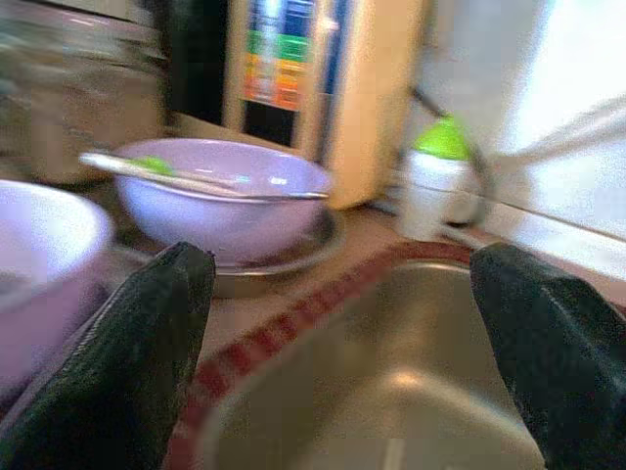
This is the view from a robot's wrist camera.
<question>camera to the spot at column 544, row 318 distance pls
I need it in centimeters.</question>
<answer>Approx. 7 cm</answer>
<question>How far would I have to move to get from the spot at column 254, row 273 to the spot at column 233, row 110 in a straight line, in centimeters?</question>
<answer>Approx. 22 cm</answer>
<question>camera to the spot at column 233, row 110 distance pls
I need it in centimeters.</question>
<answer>Approx. 38 cm</answer>
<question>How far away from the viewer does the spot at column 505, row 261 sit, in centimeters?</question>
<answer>Approx. 9 cm</answer>
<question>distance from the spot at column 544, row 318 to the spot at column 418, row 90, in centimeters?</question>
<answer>Approx. 42 cm</answer>
